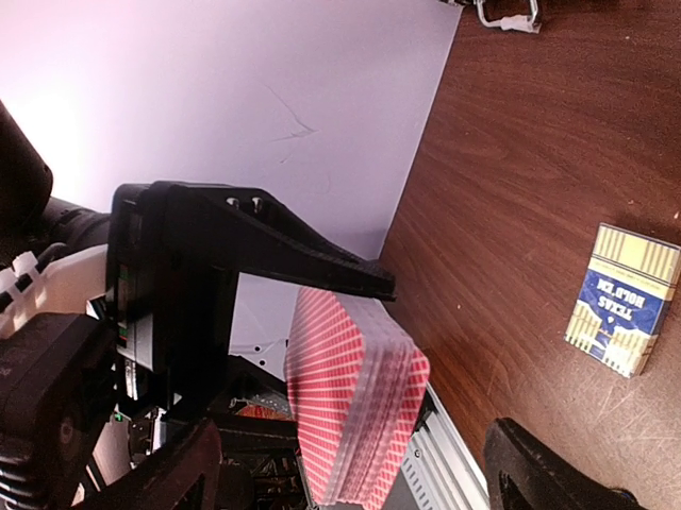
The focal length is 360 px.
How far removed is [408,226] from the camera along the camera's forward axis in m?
0.504

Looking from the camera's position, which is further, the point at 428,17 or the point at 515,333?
the point at 428,17

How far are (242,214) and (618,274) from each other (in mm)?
233

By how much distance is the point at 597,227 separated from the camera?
0.232m

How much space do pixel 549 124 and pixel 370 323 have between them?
11.49 inches

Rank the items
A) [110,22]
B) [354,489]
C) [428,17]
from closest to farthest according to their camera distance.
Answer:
[354,489] → [110,22] → [428,17]

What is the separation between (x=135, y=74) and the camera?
0.403 m

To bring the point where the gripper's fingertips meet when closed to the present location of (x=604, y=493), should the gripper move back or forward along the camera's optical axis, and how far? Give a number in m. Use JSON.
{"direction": "back", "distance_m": 0.044}

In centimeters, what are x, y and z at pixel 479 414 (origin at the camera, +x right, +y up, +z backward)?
(13.4, -16.4, -32.2)

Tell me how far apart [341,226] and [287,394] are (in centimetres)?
46.1

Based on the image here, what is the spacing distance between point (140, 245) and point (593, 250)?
0.289 metres

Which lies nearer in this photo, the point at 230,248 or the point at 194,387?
the point at 230,248

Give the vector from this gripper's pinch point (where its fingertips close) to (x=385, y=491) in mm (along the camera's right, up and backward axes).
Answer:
(10, -15, 3)

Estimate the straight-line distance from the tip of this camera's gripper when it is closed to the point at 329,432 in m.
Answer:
0.008

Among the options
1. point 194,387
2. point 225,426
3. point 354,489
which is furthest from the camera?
point 194,387

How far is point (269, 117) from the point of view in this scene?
0.486 m

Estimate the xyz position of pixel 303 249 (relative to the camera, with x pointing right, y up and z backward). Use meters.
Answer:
(-0.014, 0.001, -0.117)

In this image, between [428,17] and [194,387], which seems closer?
[194,387]

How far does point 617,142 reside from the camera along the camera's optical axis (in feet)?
0.704

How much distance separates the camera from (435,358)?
0.406 meters

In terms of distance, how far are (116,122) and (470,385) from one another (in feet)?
1.883

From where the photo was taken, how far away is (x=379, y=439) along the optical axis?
9.0cm

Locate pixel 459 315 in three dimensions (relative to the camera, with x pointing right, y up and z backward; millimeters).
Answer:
(124, -69, -380)

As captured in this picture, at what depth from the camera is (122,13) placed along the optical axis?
1.144 feet

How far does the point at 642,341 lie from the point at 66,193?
0.713 metres

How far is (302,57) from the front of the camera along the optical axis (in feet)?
1.478

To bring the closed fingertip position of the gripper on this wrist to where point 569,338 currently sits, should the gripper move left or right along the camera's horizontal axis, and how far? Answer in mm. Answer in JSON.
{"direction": "right", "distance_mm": 163}
